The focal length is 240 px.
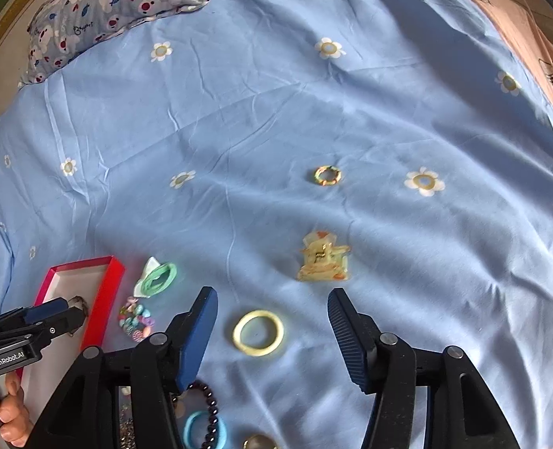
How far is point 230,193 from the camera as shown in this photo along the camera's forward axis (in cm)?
27.3

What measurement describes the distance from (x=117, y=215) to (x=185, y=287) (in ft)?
0.775

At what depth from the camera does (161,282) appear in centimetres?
22.2

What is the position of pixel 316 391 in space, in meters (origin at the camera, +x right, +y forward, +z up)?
(0.026, 0.125, -0.105)

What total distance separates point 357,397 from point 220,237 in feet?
0.610

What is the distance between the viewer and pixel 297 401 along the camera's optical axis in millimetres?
124

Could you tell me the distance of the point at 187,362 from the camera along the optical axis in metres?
0.069

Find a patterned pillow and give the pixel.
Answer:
(108, 2)

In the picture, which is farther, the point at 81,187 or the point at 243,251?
the point at 81,187

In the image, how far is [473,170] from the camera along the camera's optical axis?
20.5 centimetres

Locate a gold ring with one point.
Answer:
(260,448)

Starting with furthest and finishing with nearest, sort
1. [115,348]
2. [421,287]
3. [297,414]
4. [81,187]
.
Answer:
[81,187], [115,348], [421,287], [297,414]

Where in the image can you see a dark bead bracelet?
[206,412]

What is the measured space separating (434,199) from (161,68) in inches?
19.14

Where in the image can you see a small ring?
(327, 176)

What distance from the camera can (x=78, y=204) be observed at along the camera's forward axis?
16.06 inches

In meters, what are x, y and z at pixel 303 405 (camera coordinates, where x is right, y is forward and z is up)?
(0.018, 0.121, -0.113)

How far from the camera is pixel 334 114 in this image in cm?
31.8

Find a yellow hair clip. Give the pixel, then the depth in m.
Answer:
(323, 258), 0.168 m

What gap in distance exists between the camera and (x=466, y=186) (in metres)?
0.190

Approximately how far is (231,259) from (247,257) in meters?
0.016

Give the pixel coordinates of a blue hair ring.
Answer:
(222, 438)

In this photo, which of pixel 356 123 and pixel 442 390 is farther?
pixel 356 123
